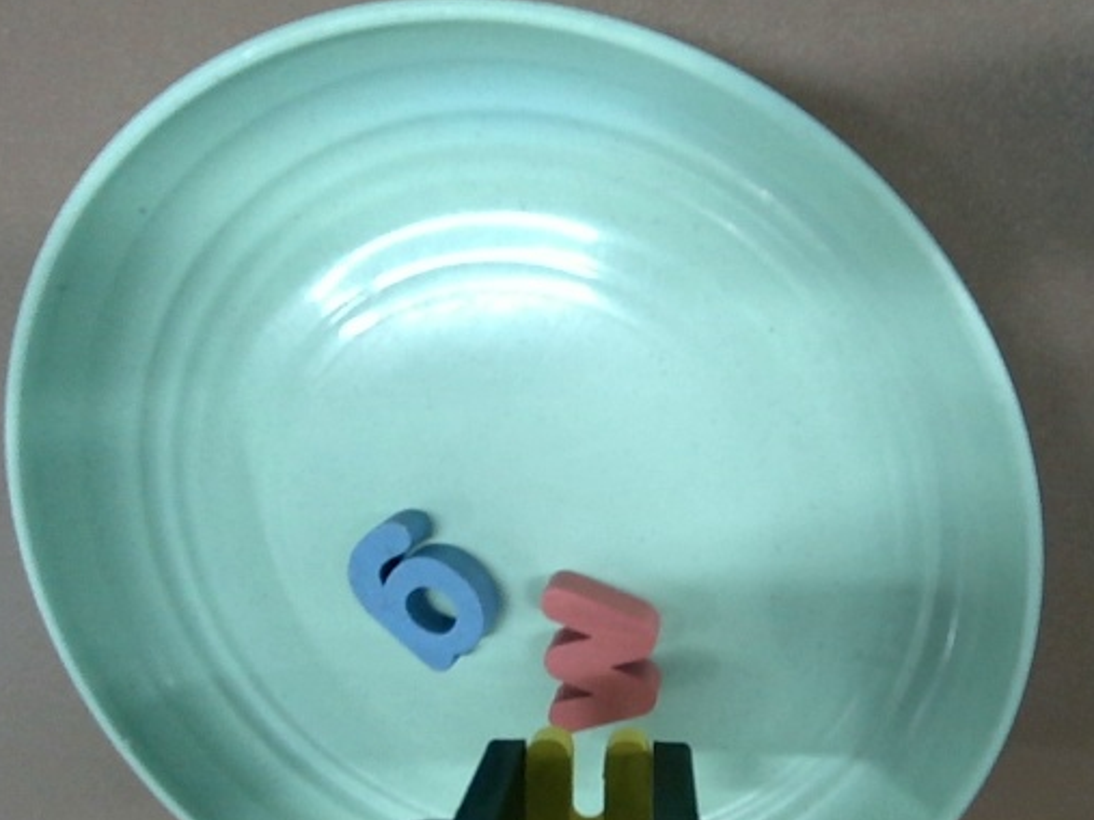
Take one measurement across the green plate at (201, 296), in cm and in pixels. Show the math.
Actual span ≈ 18.6 cm
Opposite edges: (7, 430), (1028, 444)
Apparent span = √((1028 - 7)² + (444 - 430)²) = 1021 px
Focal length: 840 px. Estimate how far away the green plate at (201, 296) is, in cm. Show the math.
Distance from the camera = focal length · actual span / apparent span = 840 · 18.6 / 1021 = 15.3 cm
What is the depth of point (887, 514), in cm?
15.5
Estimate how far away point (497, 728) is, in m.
0.192
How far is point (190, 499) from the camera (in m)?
0.180
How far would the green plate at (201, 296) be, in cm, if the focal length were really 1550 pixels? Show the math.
Distance from the camera = focal length · actual span / apparent span = 1550 · 18.6 / 1021 = 28.2 cm
